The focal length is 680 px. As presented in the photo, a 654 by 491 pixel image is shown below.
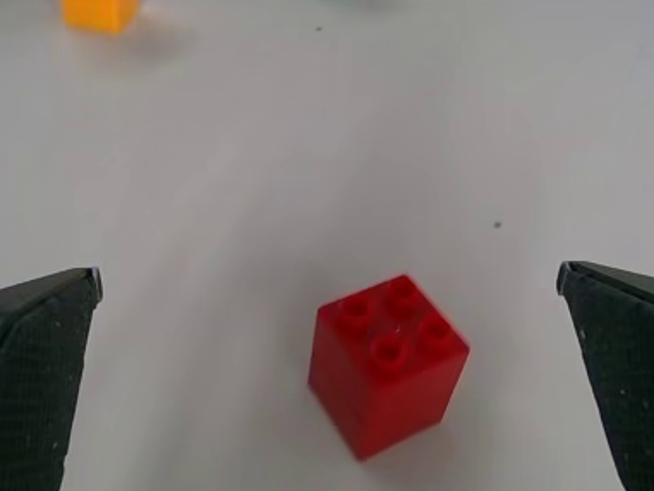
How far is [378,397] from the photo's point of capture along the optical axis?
0.560 feet

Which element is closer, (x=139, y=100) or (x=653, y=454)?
(x=653, y=454)

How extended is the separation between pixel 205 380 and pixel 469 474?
0.083 meters

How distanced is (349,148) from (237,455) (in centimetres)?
15.2

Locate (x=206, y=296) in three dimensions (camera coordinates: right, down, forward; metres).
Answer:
(-0.042, 0.017, 0.233)

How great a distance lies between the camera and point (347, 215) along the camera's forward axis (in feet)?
0.883

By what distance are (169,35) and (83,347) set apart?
0.293 m

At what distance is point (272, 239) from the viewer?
0.840ft

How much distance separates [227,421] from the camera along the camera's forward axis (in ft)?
0.657

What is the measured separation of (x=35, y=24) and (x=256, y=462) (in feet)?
0.913

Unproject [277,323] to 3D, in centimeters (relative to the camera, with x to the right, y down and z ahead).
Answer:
(-1.7, 2.6, 22.7)

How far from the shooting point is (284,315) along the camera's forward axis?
23.0cm

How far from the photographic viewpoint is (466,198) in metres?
0.282

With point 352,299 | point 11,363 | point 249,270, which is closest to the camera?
point 11,363

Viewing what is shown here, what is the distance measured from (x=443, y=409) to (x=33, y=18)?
11.96 inches

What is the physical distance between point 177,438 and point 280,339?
1.84 inches

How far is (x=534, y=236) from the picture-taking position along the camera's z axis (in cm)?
26.8

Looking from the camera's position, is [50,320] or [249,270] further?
[249,270]

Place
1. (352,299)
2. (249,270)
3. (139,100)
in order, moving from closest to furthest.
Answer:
(352,299) < (249,270) < (139,100)

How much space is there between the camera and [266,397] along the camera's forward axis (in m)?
0.207

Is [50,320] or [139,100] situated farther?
[139,100]

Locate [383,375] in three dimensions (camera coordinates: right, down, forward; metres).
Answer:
(0.014, 0.032, 0.172)

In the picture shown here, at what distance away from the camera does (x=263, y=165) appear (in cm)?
28.7
